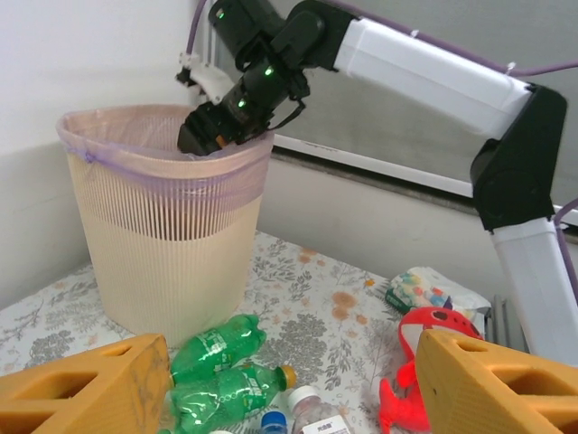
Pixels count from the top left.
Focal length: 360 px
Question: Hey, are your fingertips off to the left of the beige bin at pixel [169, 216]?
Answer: No.

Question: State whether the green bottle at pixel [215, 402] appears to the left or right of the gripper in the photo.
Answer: Left.

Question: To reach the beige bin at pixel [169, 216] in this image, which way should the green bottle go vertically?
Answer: Up.

